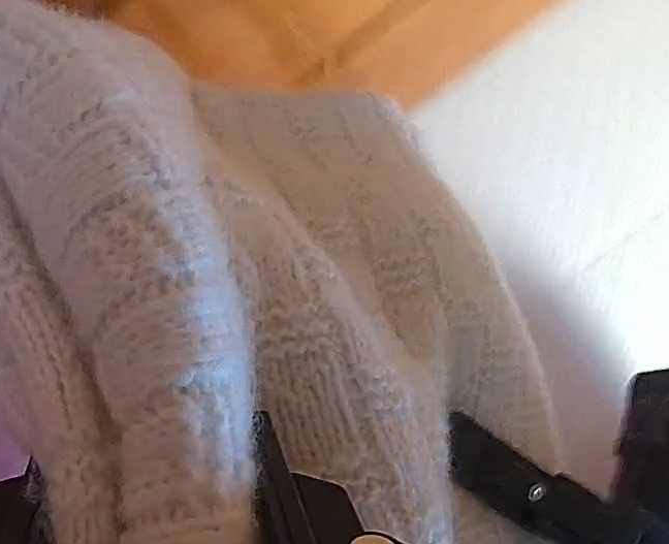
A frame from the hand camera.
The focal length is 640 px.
Quick one: depth of the white knitted garment at pixel column 180, row 311, in centimeters? A rough figure will do.
=> 10 centimeters.
Can you tell if the spot at column 462, row 43 is closer to the camera than the spot at column 156, row 279? (Y/N)
=> N.
At what distance from the camera does the spot at column 50, row 240 appear, in centimeters? A rough figure will do.
=> 10 centimeters.
